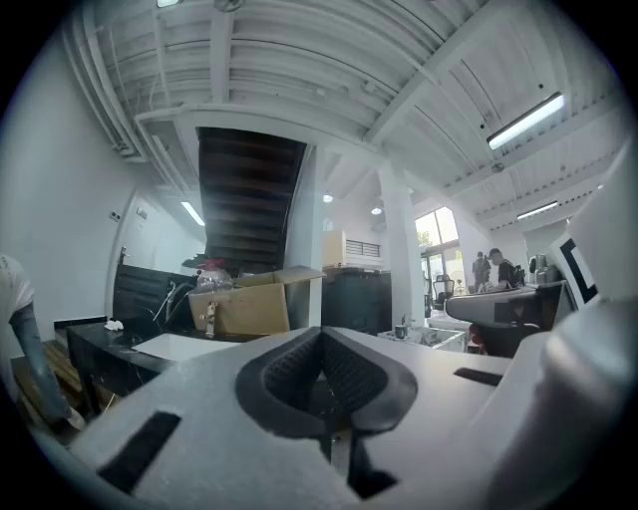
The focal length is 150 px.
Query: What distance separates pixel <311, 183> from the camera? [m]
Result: It's 1.517 m away.
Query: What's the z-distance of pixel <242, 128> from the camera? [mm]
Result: Roughly 1247 mm.
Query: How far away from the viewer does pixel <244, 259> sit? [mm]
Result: Somewhere near 2775 mm.
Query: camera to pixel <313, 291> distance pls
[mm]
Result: The depth is 1143 mm.
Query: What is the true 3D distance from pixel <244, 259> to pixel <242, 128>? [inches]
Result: They're about 87.2 in apart.
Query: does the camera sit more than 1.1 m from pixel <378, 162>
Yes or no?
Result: yes
